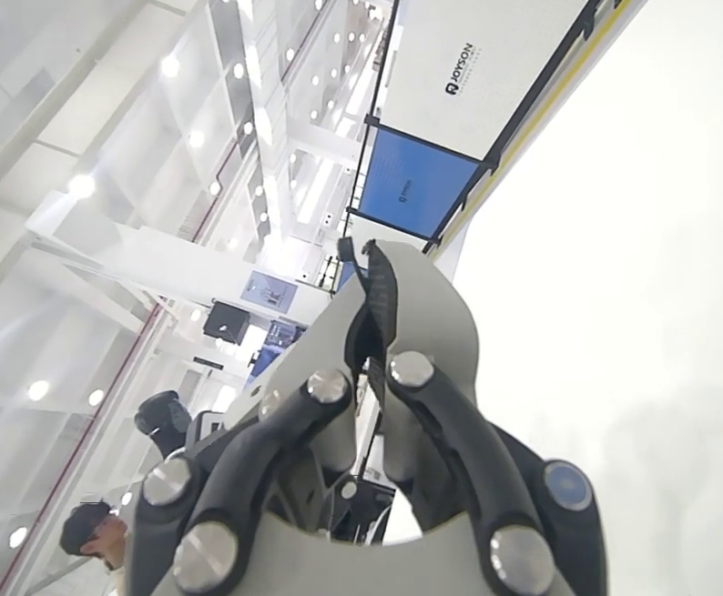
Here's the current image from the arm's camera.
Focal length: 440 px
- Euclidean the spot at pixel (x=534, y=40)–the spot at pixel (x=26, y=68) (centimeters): 390.6
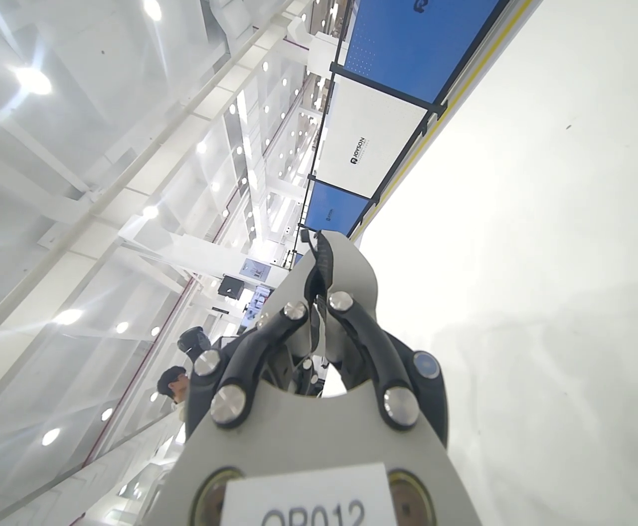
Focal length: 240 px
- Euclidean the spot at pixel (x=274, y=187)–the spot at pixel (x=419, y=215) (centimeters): 632.9
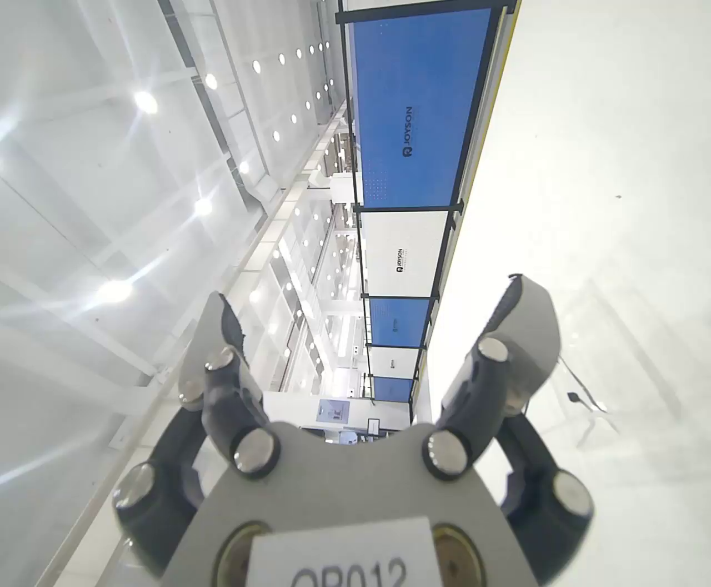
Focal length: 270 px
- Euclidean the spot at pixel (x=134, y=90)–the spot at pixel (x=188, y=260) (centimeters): 216.3
